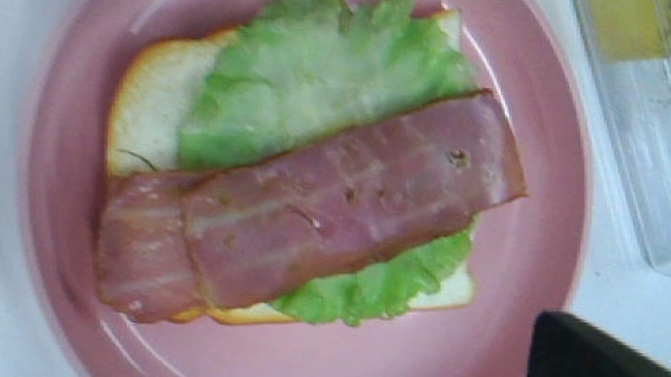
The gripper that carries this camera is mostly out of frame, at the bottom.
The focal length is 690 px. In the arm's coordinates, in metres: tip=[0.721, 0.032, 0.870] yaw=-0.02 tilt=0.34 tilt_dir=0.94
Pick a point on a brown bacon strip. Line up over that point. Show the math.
Brown bacon strip: at (343, 208)
Spot straight below the gripper: (184, 251)
Gap right in the image ~ 0.055 m
Gap up in the image ~ 0.013 m
Image right, in the arm's axes = (cos(yaw), sin(yaw)) = (cos(-0.02), sin(-0.02)) = (1.000, -0.020)
Image up, in the arm's axes = (-sin(yaw), cos(yaw)) = (0.020, 1.000)
Move = gap right * image right + gap up * image up = 0.055 * (1.000, -0.020) + 0.013 * (0.020, 1.000) = (0.055, 0.012) m
Goal = tip + move = (0.721, 0.032) + (0.055, 0.012) = (0.776, 0.044) m
Distance to move = sqrt(0.055**2 + 0.012**2) = 0.056 m
Lined up before the move (within 0.02 m)? 0.056 >= 0.02, so no
